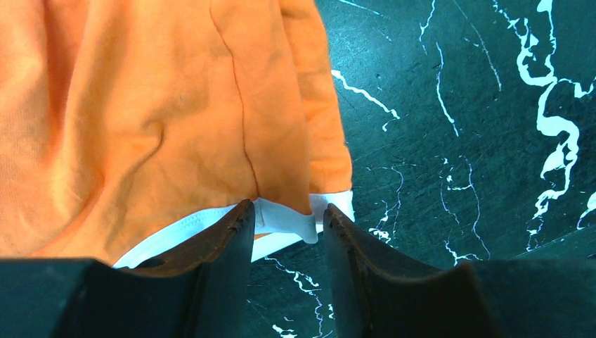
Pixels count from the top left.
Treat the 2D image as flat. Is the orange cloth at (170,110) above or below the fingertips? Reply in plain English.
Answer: The orange cloth at (170,110) appears above the fingertips in the 2D image.
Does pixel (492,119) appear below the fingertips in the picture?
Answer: No.
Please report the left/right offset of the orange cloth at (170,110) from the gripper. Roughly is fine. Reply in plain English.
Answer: 5 cm left, approximately.
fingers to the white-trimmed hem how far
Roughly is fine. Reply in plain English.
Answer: 1 cm from the fingertips.
